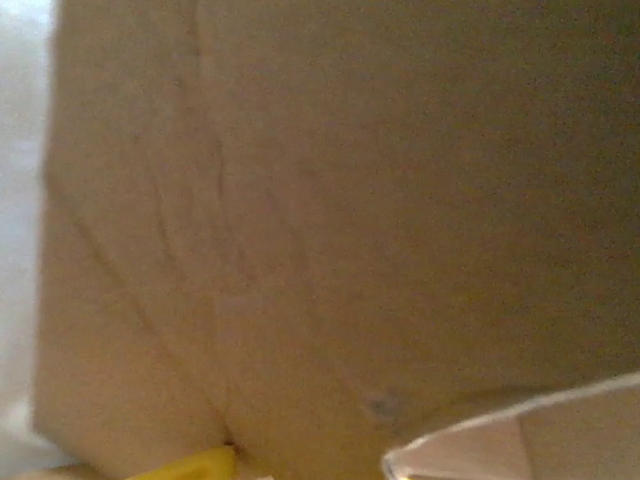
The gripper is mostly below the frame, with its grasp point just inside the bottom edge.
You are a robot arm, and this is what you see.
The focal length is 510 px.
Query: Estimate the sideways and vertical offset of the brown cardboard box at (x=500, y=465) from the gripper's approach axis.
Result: right by 8 centimetres, then down by 6 centimetres
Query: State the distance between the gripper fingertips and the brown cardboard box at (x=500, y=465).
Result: 12 centimetres
